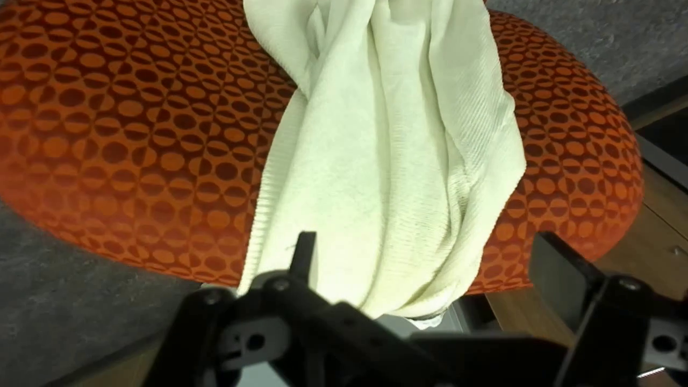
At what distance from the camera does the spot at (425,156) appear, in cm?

25.9 centimeters.

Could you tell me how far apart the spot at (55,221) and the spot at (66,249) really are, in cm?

148.3 centimeters.

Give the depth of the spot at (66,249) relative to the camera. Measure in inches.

56.1 inches.

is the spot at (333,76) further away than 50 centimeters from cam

No.

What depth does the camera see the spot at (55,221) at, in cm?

22.0 centimeters.

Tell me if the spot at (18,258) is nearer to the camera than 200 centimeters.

Yes.

